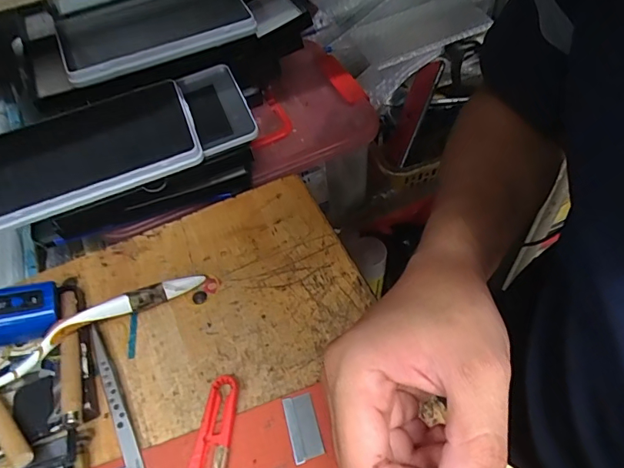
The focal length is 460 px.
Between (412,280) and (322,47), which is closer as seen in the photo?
(412,280)

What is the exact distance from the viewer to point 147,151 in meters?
0.371

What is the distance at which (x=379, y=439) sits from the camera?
0.592 feet

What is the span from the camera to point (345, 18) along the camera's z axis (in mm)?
582

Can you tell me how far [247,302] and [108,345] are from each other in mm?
100

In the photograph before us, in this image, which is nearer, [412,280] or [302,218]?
[412,280]

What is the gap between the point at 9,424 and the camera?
28.1cm

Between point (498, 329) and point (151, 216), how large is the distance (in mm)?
319

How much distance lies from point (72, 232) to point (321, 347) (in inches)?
9.21

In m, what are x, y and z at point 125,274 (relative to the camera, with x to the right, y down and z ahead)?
(-0.144, 0.031, 0.362)

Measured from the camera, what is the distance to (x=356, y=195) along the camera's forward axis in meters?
0.569

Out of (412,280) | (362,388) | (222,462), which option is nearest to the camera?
(362,388)

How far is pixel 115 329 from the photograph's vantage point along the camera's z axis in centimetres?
33.4

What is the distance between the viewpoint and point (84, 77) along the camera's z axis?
0.392 m

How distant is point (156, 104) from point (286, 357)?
0.249 m

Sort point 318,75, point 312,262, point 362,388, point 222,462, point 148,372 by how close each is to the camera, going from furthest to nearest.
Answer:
point 318,75, point 312,262, point 148,372, point 222,462, point 362,388

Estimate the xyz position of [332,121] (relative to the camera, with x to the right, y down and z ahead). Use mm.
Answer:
(22, -119, 487)

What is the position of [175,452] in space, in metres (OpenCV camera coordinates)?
(-0.083, 0.132, 0.282)

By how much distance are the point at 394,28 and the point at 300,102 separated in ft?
0.536

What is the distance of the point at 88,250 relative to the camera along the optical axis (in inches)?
18.57

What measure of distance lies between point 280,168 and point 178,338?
7.71 inches

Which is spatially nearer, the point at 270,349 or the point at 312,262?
the point at 270,349

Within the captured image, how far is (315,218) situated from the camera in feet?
1.249
